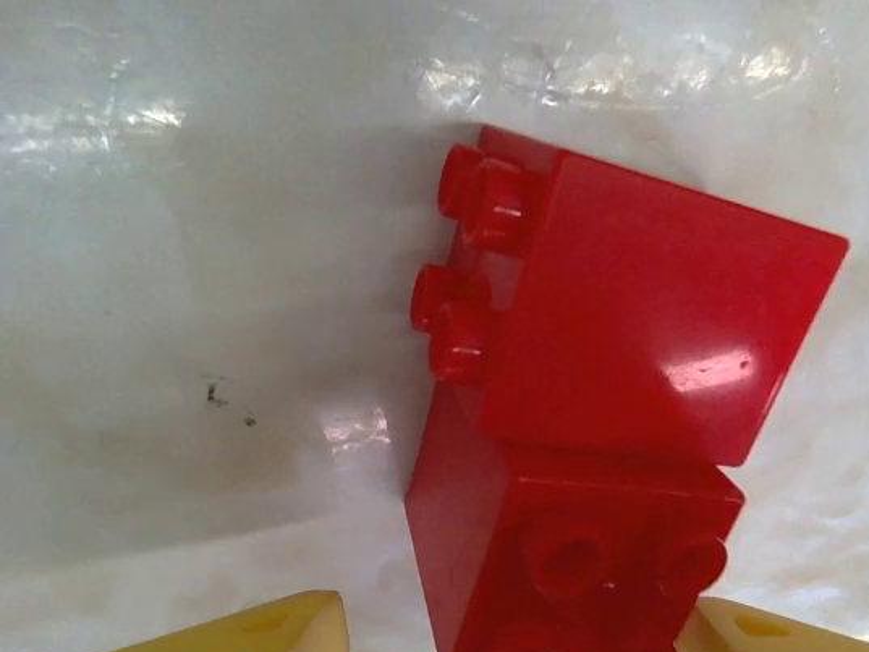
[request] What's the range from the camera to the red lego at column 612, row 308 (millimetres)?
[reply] Approximately 69 millimetres.
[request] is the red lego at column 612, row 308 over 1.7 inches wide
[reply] No.
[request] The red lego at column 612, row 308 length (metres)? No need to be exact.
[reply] Approximately 0.05 metres.
